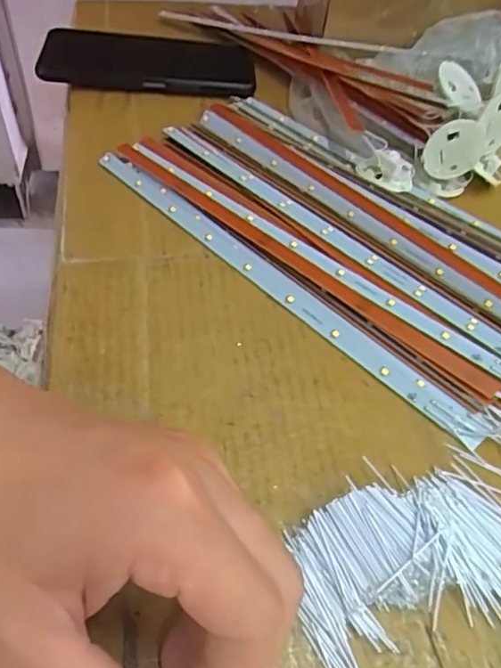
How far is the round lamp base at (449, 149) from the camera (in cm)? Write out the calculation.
Endpoints: (423, 149), (485, 149)
True span ≈ 4.0 cm
Span in the image = 485 - 423 = 62 px
Focal length ≈ 570 px
Depth = focal length * true span / span in the image = 570 * 4.0 / 62 = 36.8 cm
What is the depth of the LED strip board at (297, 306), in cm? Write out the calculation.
Endpoints: (103, 156), (482, 439)
True span ≈ 26.8 cm
Span in the image = sqrt((482 - 103)^2 + (439 - 156)^2) = 473 px
Depth = focal length * true span / span in the image = 570 * 26.8 / 473 = 32.3 cm
